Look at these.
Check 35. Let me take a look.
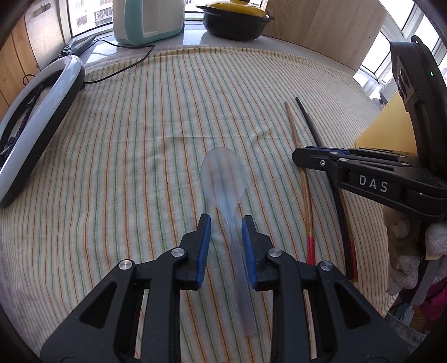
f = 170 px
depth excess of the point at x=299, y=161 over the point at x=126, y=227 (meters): 0.044
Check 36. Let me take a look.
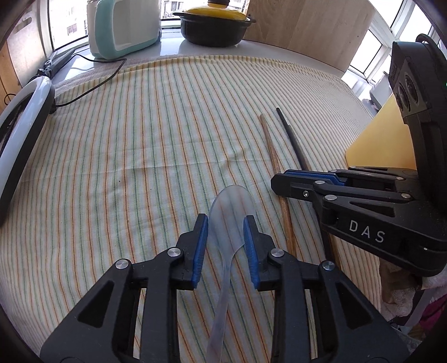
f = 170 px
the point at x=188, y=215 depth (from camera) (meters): 0.127
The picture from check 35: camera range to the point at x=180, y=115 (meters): 0.169
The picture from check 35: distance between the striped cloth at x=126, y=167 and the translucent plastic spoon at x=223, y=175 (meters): 0.086
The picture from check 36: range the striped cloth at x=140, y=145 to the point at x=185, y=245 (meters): 0.108
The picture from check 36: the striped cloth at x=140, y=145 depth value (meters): 0.146
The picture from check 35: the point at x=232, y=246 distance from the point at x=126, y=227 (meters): 0.082
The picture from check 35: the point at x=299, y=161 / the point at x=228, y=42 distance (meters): 0.323
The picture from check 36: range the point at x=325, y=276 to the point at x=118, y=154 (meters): 0.174
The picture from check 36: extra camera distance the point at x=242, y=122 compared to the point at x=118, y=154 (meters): 0.051
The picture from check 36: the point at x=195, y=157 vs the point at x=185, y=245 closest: point at x=185, y=245
